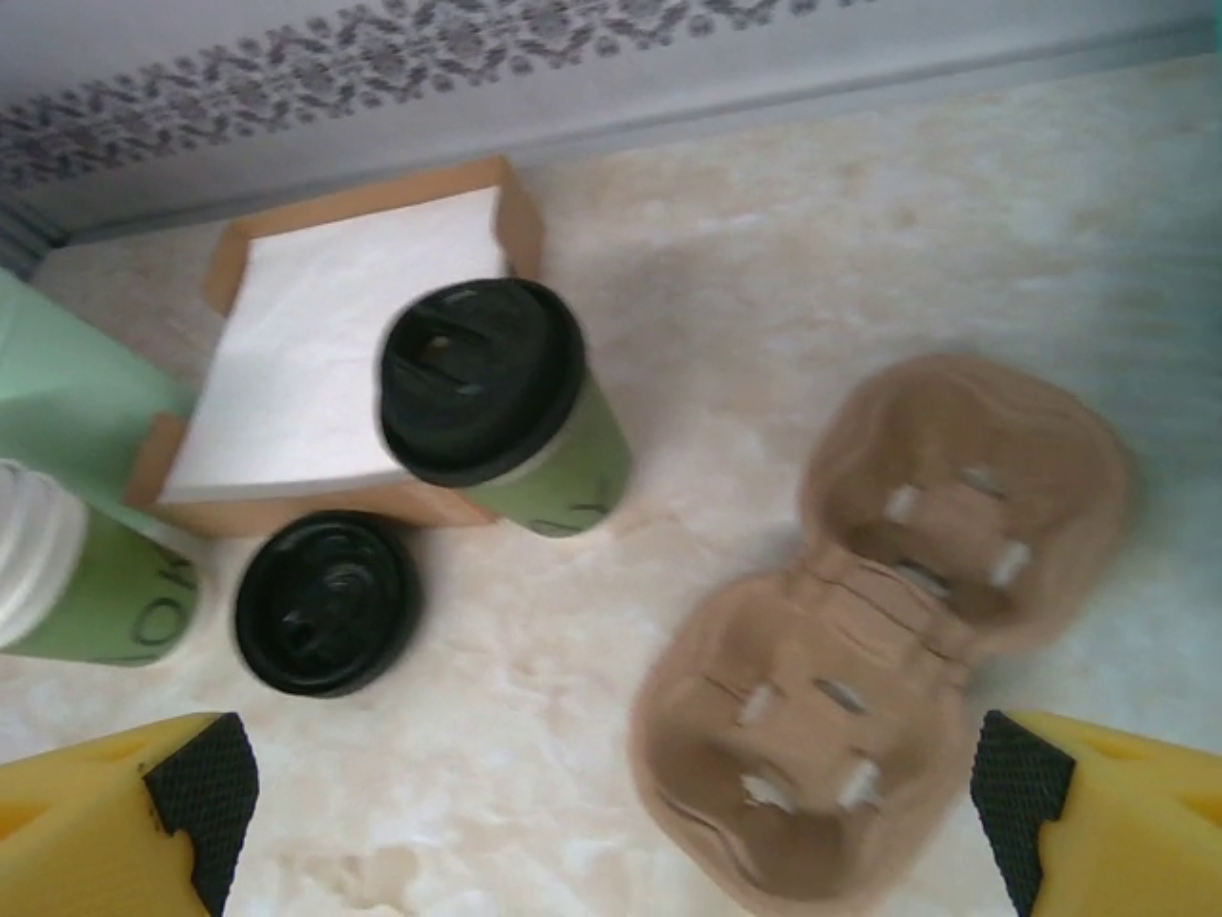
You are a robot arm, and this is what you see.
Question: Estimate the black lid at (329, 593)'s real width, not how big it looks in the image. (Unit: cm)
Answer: 9.1

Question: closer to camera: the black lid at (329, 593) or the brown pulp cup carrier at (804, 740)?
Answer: brown pulp cup carrier

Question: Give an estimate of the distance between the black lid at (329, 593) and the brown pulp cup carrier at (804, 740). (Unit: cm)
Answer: 23.9

